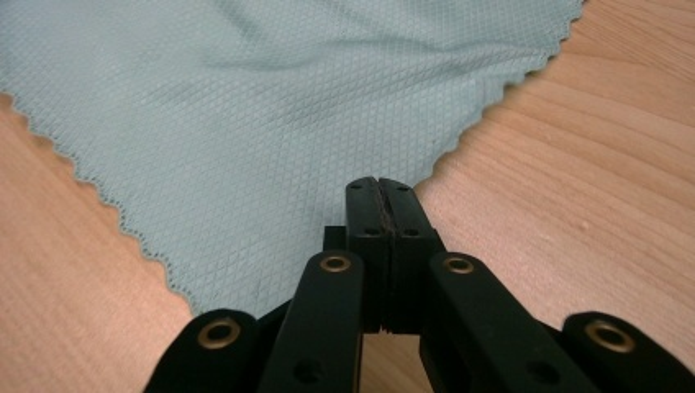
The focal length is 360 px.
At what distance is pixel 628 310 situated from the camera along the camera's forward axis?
104 millimetres

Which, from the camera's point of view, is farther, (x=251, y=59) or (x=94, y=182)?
(x=251, y=59)

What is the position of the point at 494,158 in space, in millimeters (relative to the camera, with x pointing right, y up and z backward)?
(52, 14, -126)

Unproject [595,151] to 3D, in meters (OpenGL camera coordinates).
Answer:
(0.088, 0.016, -0.125)

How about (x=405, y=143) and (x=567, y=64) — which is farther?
(x=567, y=64)

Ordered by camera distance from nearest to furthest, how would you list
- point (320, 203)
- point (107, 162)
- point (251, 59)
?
1. point (320, 203)
2. point (107, 162)
3. point (251, 59)

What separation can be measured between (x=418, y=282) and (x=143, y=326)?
0.086m

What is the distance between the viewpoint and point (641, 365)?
5.1 cm

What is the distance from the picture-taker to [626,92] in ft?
0.441

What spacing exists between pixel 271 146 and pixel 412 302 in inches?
2.66

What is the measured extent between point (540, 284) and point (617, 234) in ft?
0.103

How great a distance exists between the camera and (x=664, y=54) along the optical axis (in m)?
0.141

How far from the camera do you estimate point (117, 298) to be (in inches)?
4.39

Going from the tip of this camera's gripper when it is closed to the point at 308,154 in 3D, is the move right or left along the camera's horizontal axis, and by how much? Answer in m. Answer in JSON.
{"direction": "left", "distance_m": 0.021}

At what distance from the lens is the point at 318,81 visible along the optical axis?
0.433 ft

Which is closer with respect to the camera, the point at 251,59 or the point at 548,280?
the point at 548,280

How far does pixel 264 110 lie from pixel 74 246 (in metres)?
0.079

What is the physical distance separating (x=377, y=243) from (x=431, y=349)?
24mm

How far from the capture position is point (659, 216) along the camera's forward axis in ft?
0.376

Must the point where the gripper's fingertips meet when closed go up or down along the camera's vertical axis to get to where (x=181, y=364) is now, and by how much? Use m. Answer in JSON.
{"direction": "down", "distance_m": 0.018}

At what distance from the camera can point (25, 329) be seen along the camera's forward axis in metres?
0.109

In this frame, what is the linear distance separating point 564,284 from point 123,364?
133 millimetres

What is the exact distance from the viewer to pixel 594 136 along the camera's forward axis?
0.128 metres

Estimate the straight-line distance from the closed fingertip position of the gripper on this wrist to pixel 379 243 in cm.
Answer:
3.6

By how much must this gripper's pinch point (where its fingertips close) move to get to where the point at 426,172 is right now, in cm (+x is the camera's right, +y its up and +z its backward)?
(1.8, 1.5, -0.9)

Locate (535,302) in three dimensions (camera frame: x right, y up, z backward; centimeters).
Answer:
(5.6, -3.2, -10.6)

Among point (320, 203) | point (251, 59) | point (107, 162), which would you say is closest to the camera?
point (320, 203)
